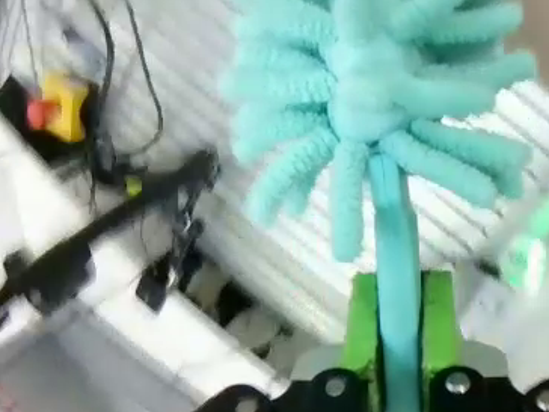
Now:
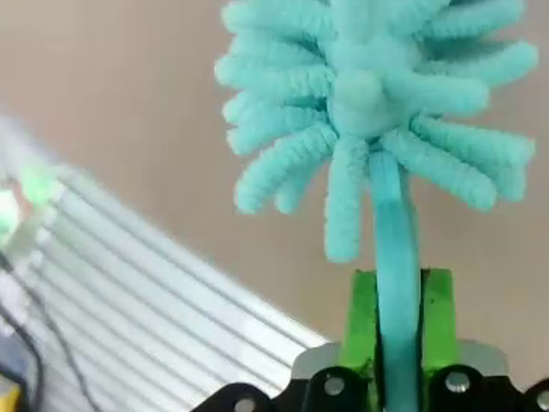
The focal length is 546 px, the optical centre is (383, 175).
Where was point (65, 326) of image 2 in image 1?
[139, 23]
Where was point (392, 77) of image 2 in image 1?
moved
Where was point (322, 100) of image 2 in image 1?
moved
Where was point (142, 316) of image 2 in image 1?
[203, 2]
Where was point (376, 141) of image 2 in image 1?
moved
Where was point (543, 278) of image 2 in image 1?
out of view
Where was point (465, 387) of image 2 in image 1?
on the gripper
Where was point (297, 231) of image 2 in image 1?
out of view
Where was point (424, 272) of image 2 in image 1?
on the gripper
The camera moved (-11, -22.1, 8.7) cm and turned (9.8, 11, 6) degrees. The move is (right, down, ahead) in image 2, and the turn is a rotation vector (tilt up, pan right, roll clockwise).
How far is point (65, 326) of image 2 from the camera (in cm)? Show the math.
Match in image 1: (139, 23)
Lens distortion: too large to triangulate
Depth by eye ≈ 52.1 cm
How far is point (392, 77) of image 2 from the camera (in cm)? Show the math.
Match in image 1: it moved, so can't triangulate
Depth by eye ≈ 10.3 cm
